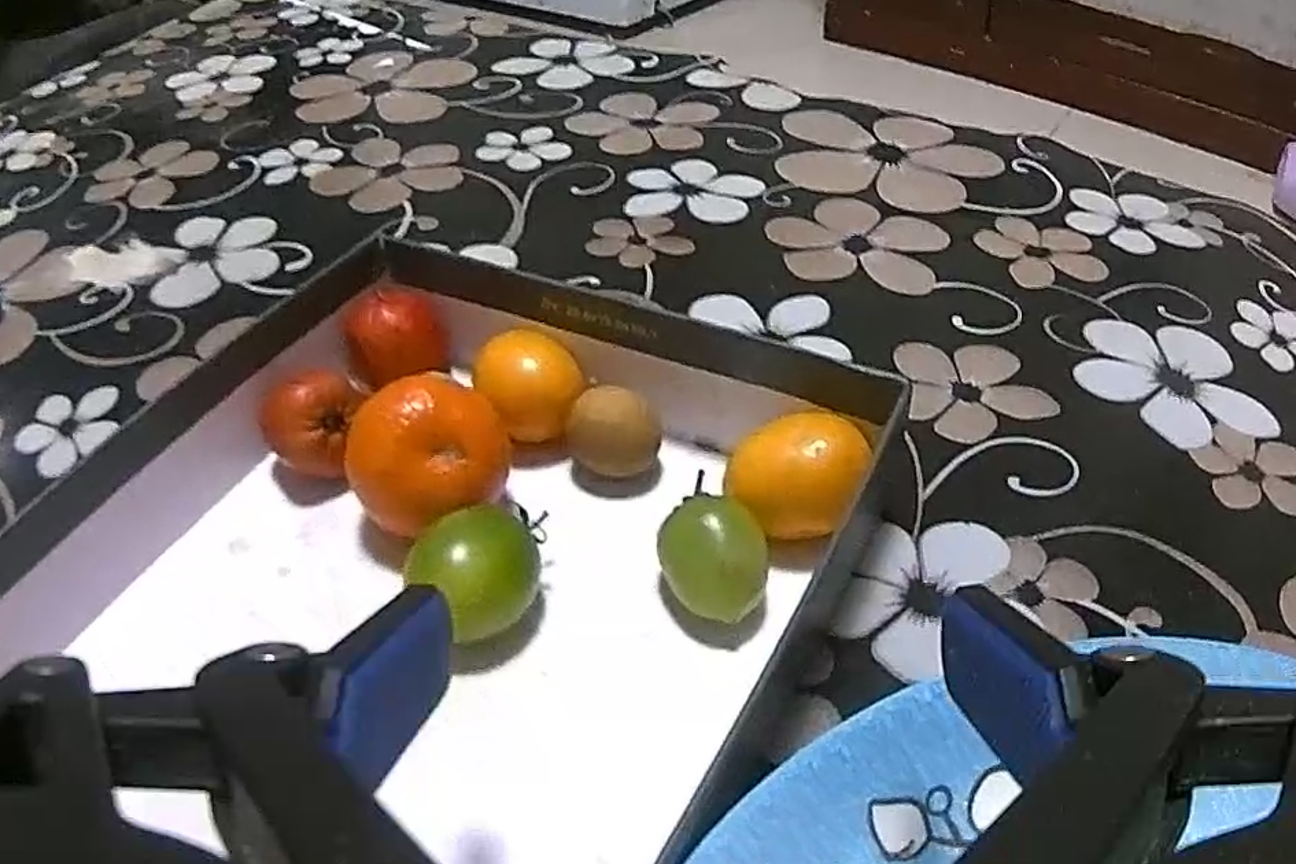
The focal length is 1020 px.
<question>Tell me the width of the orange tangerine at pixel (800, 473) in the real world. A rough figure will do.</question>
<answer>~3 centimeters</answer>
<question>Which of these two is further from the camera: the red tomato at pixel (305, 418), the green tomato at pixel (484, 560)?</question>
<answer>the red tomato</answer>
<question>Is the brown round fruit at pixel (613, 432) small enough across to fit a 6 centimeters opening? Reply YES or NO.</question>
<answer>YES</answer>
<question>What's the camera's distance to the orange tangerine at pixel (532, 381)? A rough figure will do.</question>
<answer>~28 centimeters</answer>
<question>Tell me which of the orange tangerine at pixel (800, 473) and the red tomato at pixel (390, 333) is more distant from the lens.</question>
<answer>the red tomato</answer>
